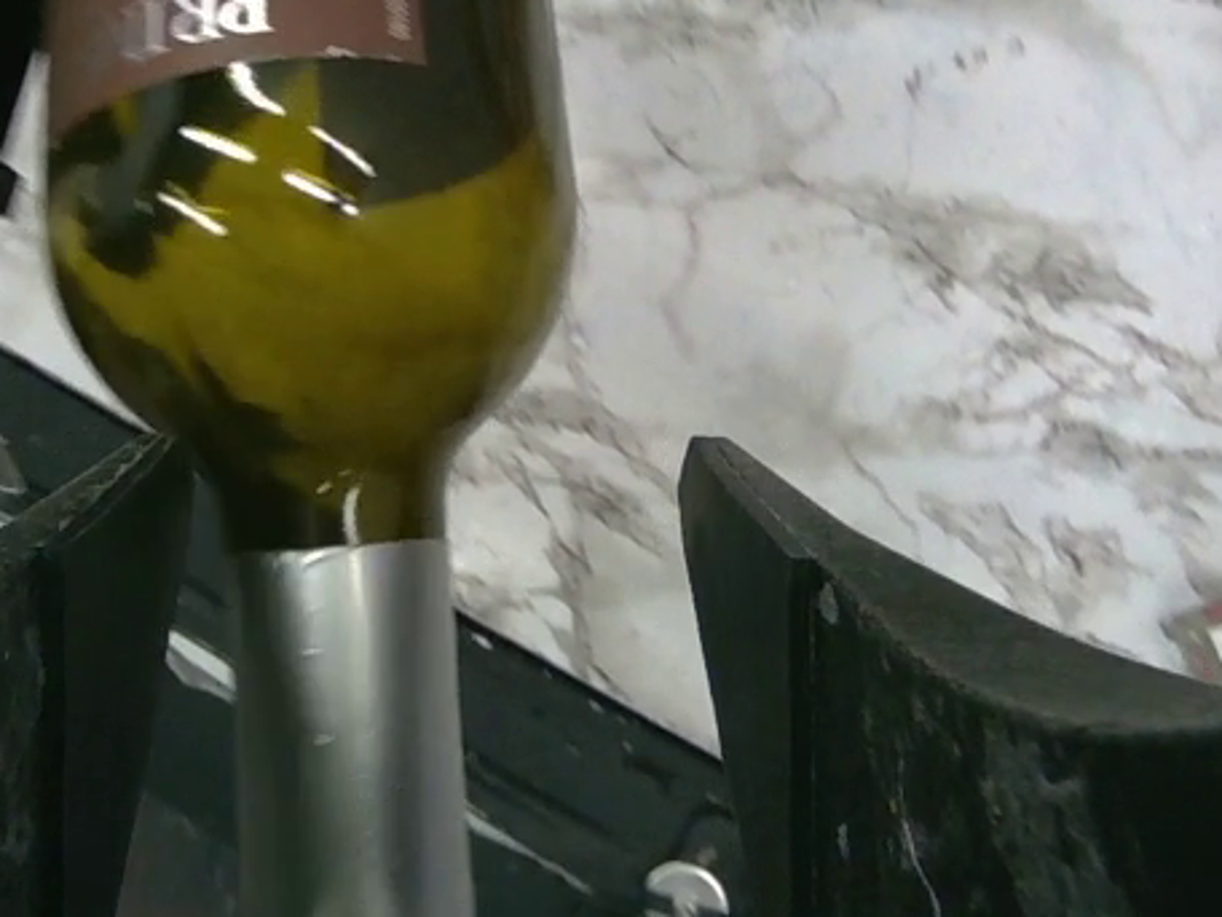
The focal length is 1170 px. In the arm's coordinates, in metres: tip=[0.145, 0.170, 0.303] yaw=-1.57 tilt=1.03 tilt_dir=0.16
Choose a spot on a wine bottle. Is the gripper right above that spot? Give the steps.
Wine bottle: at (312, 210)
Where the gripper would land: (440, 460)
Offset right in the picture ≈ -0.009 m
Offset up in the picture ≈ 0.028 m
Picture right, in the arm's axes = (cos(yaw), sin(yaw)) = (cos(-1.57), sin(-1.57)) = (0.001, -1.000)
Picture up, in the arm's axes = (-sin(yaw), cos(yaw)) = (1.000, 0.001)
Move = offset right × picture right + offset up × picture up = -0.009 × (0.001, -1.000) + 0.028 × (1.000, 0.001) = (0.028, 0.009) m
Goal = tip + move = (0.145, 0.170) + (0.028, 0.009) = (0.173, 0.179) m
Distance to move = √(0.028² + 0.009²) = 0.029 m
Lined up (within 0.02 m)? 0.029 ≥ 0.02, so no
